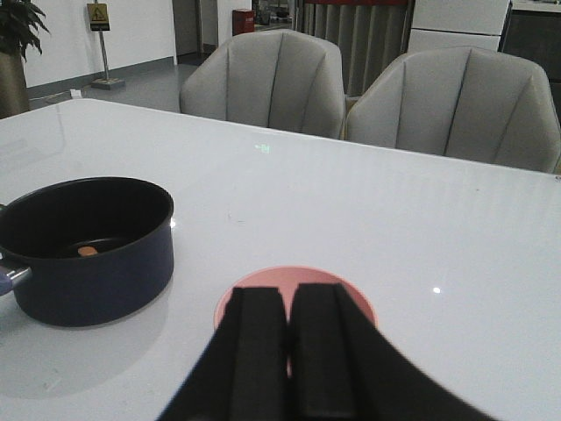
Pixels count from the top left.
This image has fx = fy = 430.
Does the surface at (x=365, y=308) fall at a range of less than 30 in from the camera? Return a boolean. true
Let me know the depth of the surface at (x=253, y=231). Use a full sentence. The camera's distance to the surface at (x=253, y=231) comes out to 22.9 in.
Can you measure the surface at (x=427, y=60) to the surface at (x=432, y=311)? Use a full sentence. The real-world distance between the surface at (x=427, y=60) and the surface at (x=432, y=311) is approximately 32.6 in.
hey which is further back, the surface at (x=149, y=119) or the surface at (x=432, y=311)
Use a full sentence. Of the pair the surface at (x=149, y=119) and the surface at (x=432, y=311), the one farther out is the surface at (x=149, y=119).
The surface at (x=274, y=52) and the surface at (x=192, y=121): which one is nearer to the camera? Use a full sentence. For the surface at (x=274, y=52) versus the surface at (x=192, y=121), closer to the camera is the surface at (x=192, y=121).
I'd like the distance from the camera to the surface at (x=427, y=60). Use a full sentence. The distance between the lens and the surface at (x=427, y=60) is 43.3 in.
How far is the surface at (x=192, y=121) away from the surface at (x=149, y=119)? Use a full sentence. The real-world distance between the surface at (x=192, y=121) and the surface at (x=149, y=119) is approximately 3.9 in.
